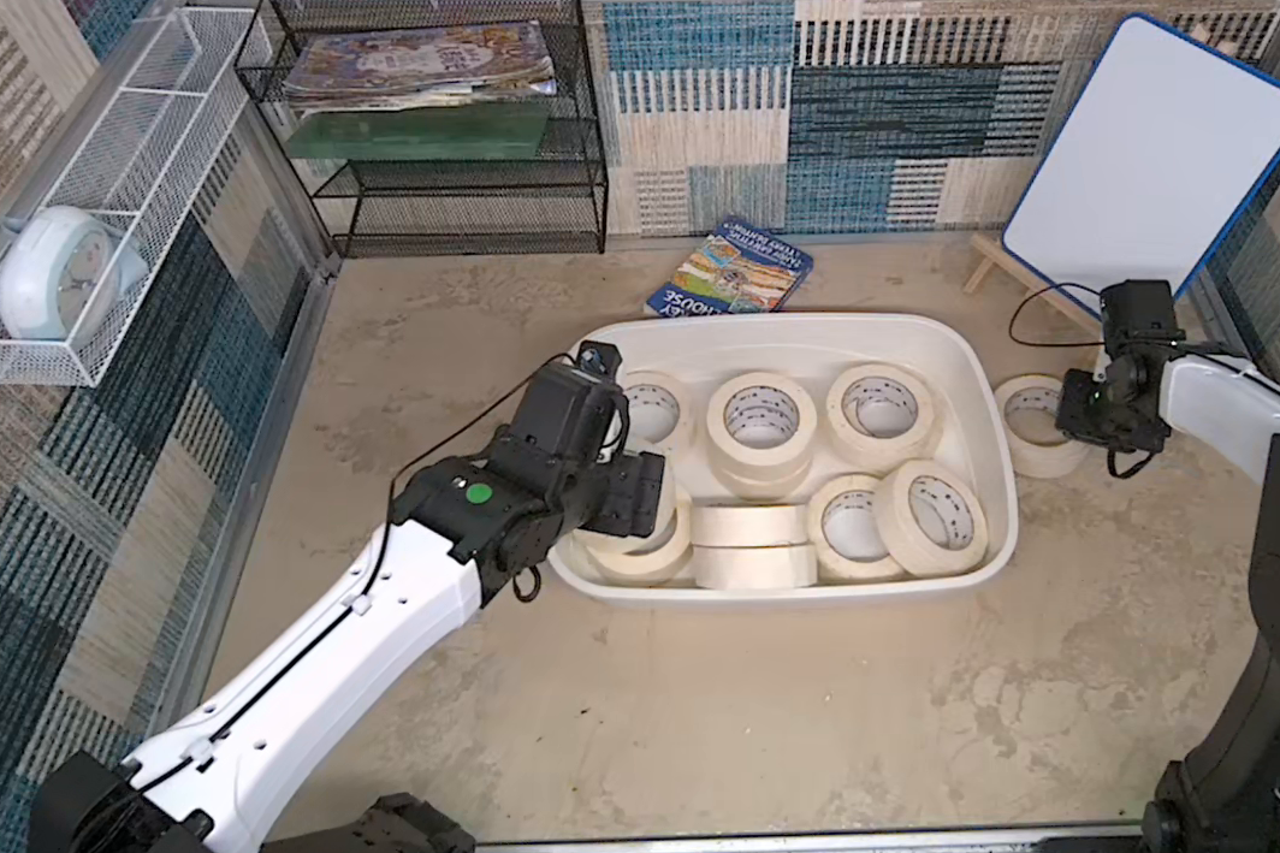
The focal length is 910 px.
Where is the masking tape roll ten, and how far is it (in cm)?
(930, 521), 95.9 cm
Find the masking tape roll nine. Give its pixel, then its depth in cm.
(846, 543), 94.3 cm
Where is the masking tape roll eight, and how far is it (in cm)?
(715, 564), 85.2 cm
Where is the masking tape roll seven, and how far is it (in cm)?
(745, 523), 88.2 cm
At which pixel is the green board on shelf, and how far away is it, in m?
(516, 130), 1.029 m
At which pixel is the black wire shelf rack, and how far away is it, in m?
(428, 120), 1.025 m
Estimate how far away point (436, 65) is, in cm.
86.0
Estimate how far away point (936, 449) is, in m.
1.01
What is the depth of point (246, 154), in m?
1.10
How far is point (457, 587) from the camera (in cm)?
51.2
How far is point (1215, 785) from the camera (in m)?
0.64
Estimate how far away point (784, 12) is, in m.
1.03
